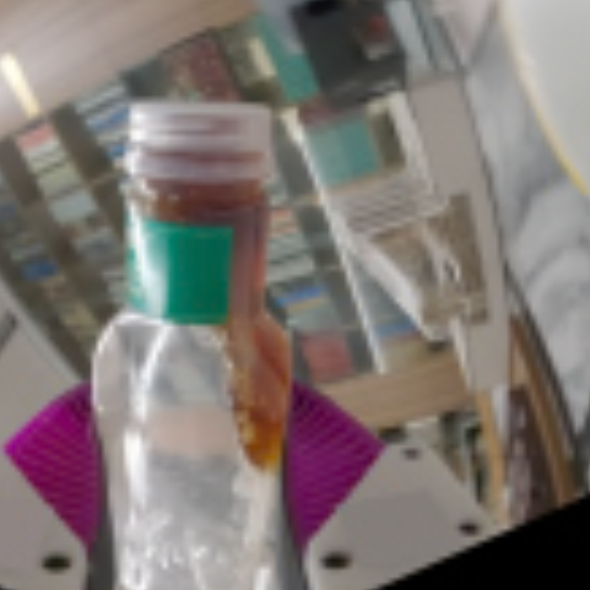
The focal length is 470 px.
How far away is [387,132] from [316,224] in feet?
1.968

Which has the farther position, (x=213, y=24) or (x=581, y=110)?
(x=213, y=24)

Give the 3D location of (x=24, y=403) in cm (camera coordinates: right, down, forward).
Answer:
(-174.5, 81.7, 277.0)

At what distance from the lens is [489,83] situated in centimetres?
46.3

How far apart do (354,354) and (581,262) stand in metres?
2.725

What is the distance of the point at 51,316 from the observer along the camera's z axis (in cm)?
293.0

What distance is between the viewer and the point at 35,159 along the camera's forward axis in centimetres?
219.4

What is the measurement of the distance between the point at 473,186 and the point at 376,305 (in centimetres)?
214.9

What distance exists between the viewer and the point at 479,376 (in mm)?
807

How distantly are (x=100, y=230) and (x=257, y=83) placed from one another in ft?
4.002

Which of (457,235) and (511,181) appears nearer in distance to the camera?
(511,181)

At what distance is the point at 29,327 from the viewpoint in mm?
2847

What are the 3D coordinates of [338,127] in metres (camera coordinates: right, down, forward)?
(0.222, -0.766, 2.113)

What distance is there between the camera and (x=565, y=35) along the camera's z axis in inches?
4.56

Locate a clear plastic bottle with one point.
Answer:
(186, 457)

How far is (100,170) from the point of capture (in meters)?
2.244

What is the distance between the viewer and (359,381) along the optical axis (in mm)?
3186

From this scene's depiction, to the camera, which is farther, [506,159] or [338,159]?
[338,159]
